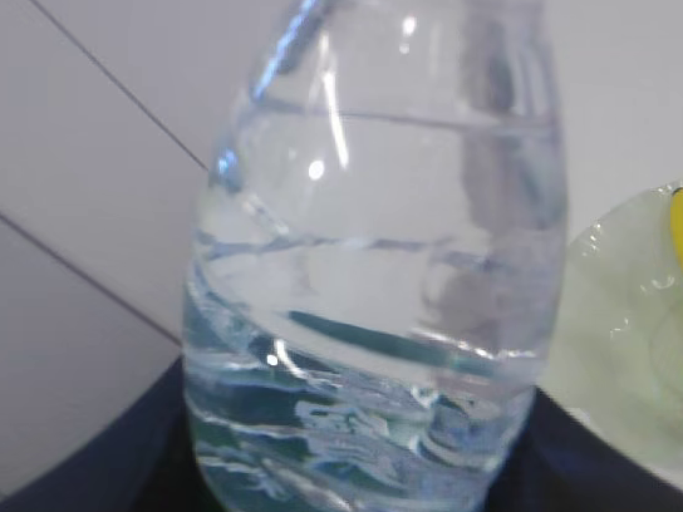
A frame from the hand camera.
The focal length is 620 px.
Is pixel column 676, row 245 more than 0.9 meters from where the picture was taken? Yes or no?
no
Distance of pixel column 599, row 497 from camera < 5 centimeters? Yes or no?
no
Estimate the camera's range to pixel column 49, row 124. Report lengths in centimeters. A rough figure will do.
73 centimeters
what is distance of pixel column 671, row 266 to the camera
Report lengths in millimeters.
466 millimeters
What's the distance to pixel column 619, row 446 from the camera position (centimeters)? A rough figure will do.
41 centimeters
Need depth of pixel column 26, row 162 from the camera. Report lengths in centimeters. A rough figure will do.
74 centimeters
